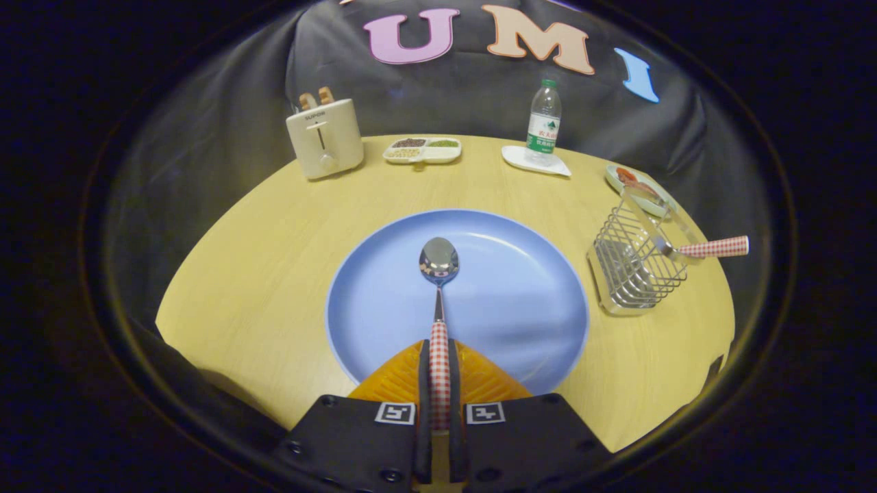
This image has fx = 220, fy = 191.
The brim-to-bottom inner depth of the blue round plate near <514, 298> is 2.5 cm.
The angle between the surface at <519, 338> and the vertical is 82°.
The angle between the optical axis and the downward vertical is 42°.
